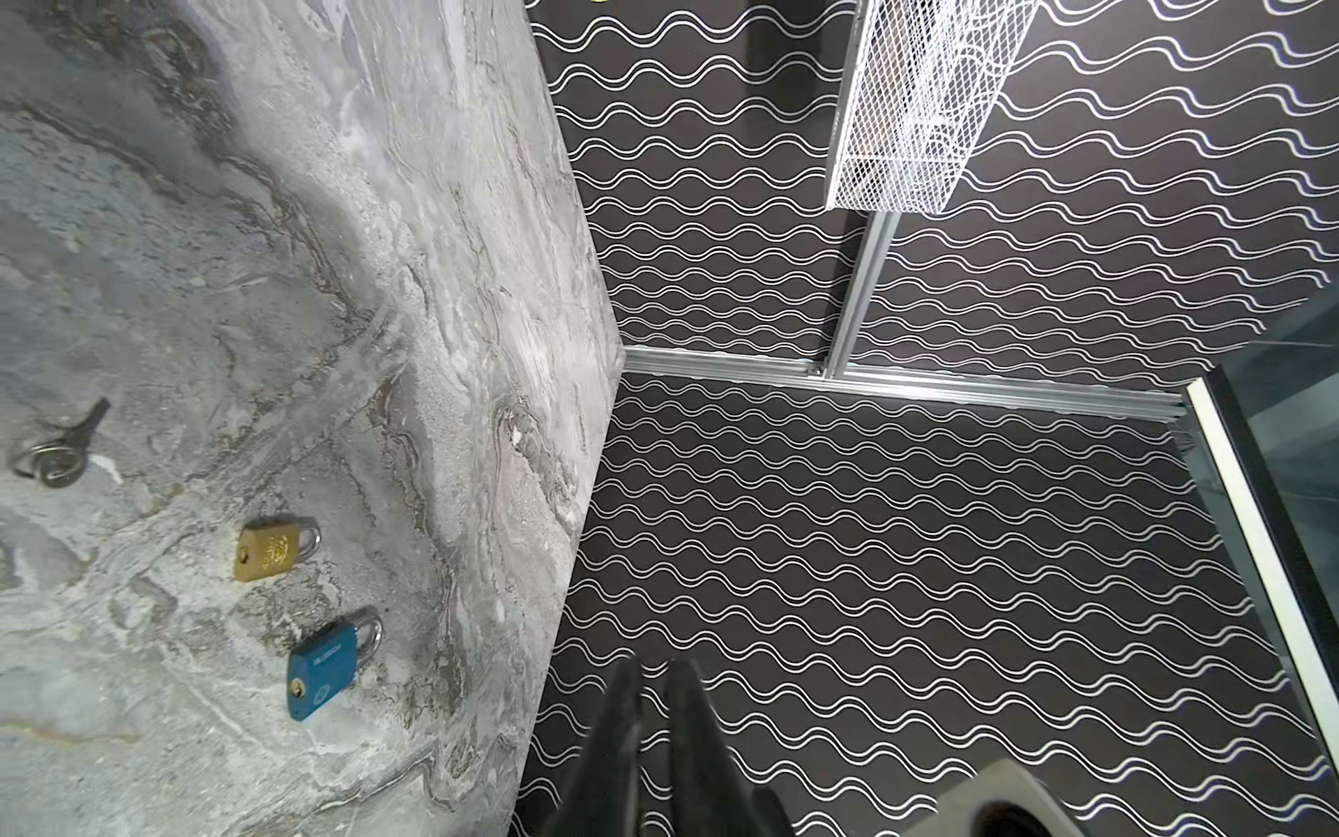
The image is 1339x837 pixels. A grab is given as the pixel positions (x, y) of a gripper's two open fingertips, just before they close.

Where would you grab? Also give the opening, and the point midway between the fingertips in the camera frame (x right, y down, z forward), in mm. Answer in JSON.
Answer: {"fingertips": [[273, 590], [287, 499]], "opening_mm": 46, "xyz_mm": [-206, 78, 255]}

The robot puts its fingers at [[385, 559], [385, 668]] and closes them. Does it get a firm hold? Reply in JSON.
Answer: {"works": false, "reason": "misses"}

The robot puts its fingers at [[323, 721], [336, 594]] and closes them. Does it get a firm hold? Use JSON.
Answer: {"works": true}

